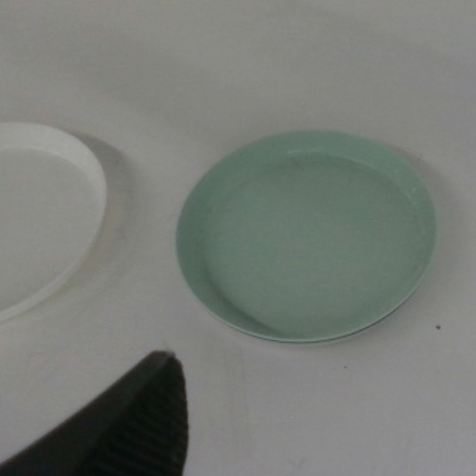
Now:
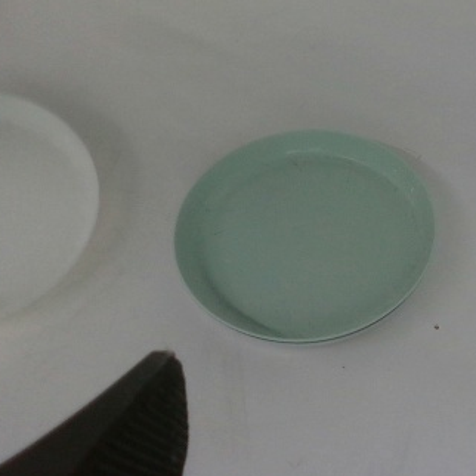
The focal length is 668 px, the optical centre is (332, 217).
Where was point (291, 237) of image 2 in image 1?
[293, 237]
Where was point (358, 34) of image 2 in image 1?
[360, 35]
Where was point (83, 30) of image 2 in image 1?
[86, 31]
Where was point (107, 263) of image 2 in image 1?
[109, 264]
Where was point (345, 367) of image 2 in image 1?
[346, 367]
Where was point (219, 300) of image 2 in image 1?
[221, 301]
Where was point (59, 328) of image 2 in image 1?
[62, 329]
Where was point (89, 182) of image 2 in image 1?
[91, 183]
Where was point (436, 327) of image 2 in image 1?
[438, 327]
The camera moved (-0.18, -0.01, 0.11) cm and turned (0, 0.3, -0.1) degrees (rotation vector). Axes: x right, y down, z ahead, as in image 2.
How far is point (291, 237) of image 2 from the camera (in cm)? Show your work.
Same point in image 1: (293, 237)
Lens distortion: small
Corrected for the turn = (293, 237) rotated by (0, -0.3, 0.1) degrees = (289, 237)
Disparity in x = 289 - 291 = -2 px, too small to triangulate
Depth ≈ 49.5 cm
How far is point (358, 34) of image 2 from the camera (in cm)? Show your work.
Same point in image 1: (360, 35)
Lens distortion: small
Corrected for the turn = (360, 35) rotated by (0, -0.3, 0.1) degrees = (357, 35)
Disparity in x = 357 - 358 = -1 px, too small to triangulate
Depth ≈ 63.2 cm
